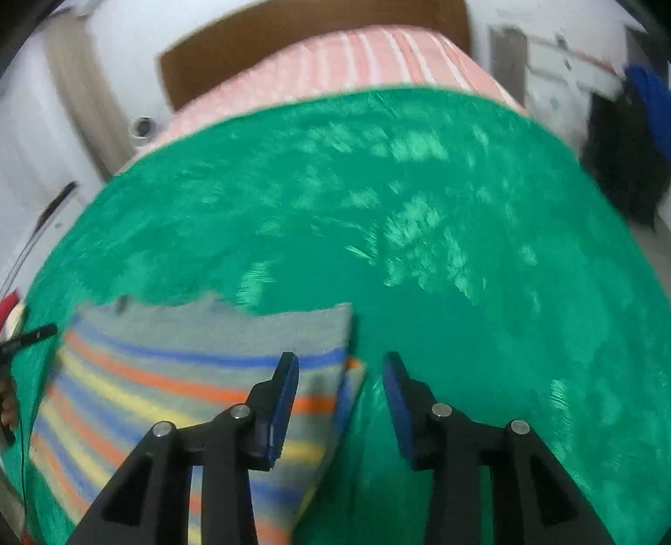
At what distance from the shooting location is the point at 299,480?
0.361 feet

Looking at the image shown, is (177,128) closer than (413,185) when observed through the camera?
No

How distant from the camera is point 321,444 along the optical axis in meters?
0.123

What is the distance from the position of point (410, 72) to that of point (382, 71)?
4.23 inches

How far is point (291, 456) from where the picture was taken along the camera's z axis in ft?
0.393

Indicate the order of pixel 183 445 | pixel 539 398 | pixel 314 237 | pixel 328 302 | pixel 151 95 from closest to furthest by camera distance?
pixel 183 445
pixel 539 398
pixel 328 302
pixel 314 237
pixel 151 95

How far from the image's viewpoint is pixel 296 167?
0.346 meters

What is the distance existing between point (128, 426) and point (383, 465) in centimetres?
19.8

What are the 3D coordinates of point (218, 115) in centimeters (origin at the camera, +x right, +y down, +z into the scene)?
(-49.8, -67.9, 92.6)

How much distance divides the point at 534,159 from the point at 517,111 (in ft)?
0.999

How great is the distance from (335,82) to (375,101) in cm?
44.8

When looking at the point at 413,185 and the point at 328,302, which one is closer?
the point at 328,302

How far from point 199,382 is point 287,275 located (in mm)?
110

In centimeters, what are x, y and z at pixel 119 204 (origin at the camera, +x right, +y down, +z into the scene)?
(-56.5, -18.8, 51.5)

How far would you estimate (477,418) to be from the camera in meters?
0.122

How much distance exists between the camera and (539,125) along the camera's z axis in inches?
15.25

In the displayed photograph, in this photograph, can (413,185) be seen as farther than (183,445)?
Yes

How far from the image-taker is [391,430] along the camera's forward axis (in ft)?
0.427

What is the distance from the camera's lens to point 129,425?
0.142 meters

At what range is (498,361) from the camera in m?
0.139

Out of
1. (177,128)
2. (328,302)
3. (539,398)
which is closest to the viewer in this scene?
(539,398)

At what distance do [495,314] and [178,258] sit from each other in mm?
315

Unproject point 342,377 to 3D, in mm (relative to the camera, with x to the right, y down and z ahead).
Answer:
(4, 61, 147)
